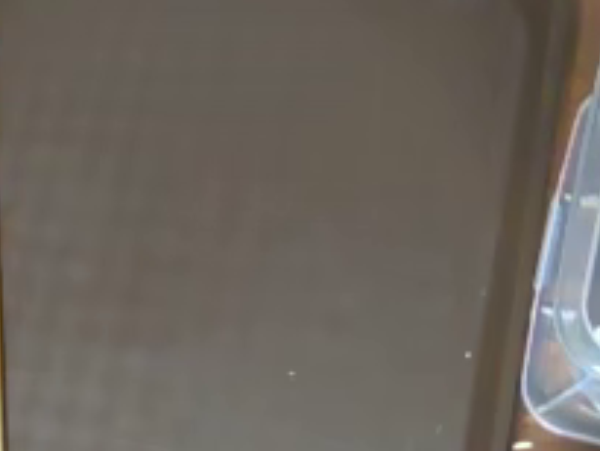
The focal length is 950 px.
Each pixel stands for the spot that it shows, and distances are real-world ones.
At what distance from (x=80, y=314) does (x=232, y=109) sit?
113 mm

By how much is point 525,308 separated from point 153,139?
17.5 centimetres

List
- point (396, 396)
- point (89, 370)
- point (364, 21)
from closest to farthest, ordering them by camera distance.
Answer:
point (396, 396)
point (89, 370)
point (364, 21)

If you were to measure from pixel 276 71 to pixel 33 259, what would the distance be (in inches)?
5.38

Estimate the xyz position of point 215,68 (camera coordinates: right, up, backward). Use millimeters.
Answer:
(-40, 70, -434)

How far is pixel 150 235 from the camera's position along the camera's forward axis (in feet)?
1.354

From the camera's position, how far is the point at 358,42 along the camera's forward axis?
0.426 meters

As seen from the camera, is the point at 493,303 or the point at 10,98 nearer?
the point at 493,303

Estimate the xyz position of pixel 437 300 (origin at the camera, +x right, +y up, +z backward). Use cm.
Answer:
(5.2, -3.0, -38.3)

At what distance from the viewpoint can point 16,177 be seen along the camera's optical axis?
0.434m

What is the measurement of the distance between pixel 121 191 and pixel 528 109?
17.4cm

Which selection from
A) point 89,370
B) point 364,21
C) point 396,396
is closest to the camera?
point 396,396

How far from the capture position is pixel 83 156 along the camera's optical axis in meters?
0.431

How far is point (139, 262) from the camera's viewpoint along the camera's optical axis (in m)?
0.410

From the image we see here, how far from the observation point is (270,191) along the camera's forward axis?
0.410 m

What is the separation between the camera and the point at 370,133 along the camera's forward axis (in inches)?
16.21

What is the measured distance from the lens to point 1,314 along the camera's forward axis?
1.351 feet

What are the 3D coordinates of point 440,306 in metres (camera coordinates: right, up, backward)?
(0.053, -0.032, -0.382)

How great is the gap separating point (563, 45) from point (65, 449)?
262mm

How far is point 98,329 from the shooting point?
40.2 cm

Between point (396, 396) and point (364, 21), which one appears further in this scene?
point (364, 21)

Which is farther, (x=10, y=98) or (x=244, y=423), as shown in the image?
(x=10, y=98)

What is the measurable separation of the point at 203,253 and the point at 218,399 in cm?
6.4
